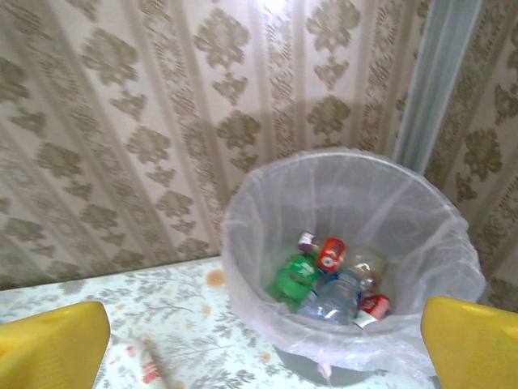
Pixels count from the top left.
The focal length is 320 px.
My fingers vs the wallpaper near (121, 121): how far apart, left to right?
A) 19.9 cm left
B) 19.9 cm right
A
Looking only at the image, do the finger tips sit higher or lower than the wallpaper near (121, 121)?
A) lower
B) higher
A
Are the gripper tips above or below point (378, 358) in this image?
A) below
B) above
B
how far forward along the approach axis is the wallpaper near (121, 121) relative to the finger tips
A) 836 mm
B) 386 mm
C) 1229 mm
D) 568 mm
B
